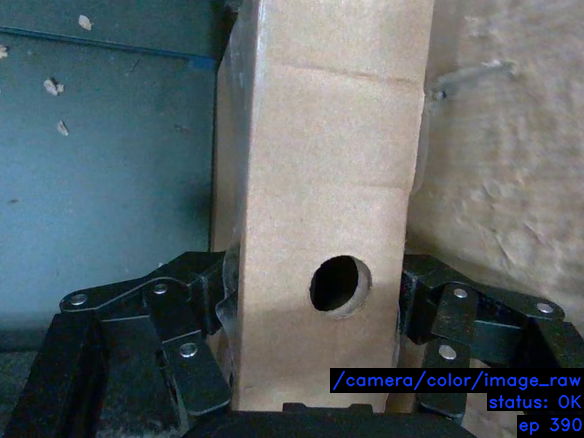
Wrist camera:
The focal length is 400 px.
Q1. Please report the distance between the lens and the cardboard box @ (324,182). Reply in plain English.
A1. The cardboard box @ (324,182) appears at a camera distance of 11.6cm.

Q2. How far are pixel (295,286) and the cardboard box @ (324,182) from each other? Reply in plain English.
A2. The segment joining pixel (295,286) and the cardboard box @ (324,182) has a length of 3.1cm.

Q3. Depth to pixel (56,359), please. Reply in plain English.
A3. The camera is separated from pixel (56,359) by 8.3cm.

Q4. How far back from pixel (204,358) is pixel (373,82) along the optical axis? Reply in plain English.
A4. Behind pixel (204,358), at a greater camera distance, sits pixel (373,82), by 3.1cm.

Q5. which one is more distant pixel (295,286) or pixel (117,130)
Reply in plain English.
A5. In terms of distance to the camera, between pixel (295,286) and pixel (117,130) the larger belongs to pixel (117,130).

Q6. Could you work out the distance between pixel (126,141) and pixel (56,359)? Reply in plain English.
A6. Pixel (56,359) lies at a distance from pixel (126,141) of about 18.6cm.

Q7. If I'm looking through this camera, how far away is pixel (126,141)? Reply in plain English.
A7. From where the picture was taken, pixel (126,141) is about 24.4cm away.

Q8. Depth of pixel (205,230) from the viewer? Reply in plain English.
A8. Pixel (205,230) sits 27.0cm from the camera.

